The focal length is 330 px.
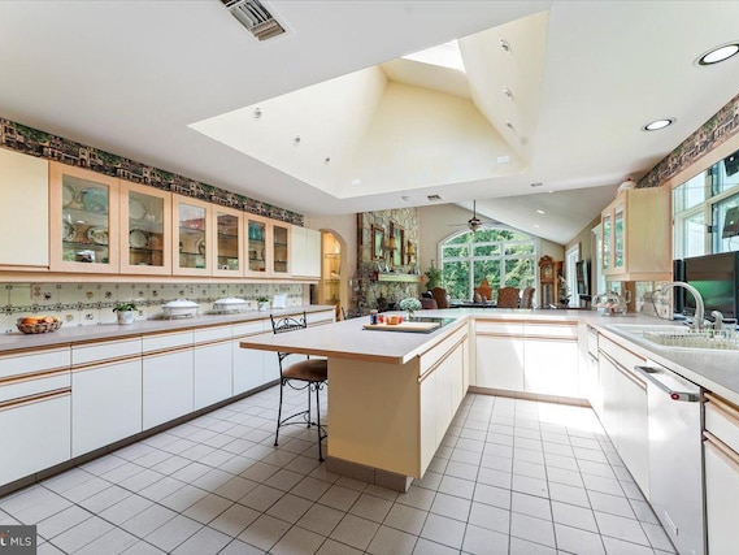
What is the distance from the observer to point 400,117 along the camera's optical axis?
389 cm

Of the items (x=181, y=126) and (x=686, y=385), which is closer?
(x=686, y=385)

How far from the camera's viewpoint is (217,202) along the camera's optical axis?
375 centimetres

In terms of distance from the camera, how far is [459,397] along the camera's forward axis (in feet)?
9.52

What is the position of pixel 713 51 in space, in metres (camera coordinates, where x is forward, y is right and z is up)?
(1.54, 1.56, 1.03)

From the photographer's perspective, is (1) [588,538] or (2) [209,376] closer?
(1) [588,538]

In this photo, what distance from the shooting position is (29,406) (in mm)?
1894

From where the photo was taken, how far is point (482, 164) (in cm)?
340

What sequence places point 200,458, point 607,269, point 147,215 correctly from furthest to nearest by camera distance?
point 607,269 > point 147,215 > point 200,458

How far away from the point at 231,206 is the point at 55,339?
7.56ft

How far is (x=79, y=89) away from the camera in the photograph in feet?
6.01

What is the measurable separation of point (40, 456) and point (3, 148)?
1922 mm

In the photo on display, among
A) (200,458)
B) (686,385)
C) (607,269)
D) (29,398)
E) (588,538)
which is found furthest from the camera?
(607,269)

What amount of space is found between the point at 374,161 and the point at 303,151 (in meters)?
0.99

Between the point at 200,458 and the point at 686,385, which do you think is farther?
the point at 200,458

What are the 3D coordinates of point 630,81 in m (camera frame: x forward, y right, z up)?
(1.77, 1.37, 1.03)

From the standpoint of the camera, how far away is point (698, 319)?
6.46 feet

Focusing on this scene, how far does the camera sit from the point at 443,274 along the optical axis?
11478 mm

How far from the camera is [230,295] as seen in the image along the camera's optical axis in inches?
159

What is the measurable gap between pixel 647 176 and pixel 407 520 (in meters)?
3.77

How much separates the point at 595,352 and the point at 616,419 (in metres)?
0.73

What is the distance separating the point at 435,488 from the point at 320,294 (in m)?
4.45

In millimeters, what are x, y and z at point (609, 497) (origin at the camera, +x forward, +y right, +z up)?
(1873, 1337, -1225)
